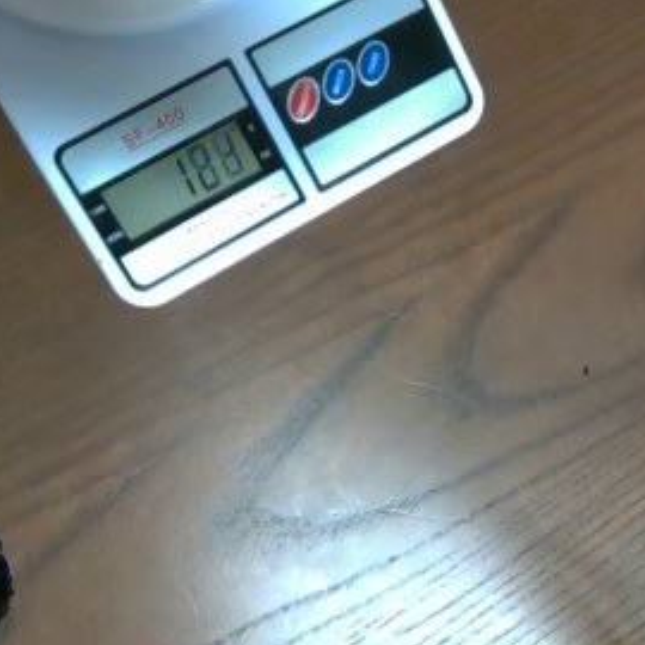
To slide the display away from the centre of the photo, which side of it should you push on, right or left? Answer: right
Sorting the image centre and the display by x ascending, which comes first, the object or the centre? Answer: the object
